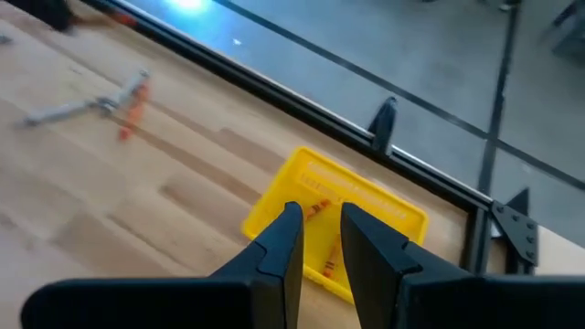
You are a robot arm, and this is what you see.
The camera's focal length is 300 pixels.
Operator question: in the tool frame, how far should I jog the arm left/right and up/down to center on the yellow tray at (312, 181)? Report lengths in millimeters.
The alignment correction needed for the yellow tray at (312, 181) in the end effector's frame is 5 mm right and 81 mm down.
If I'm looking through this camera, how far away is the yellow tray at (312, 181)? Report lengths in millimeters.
The yellow tray at (312, 181) sits about 336 mm away.
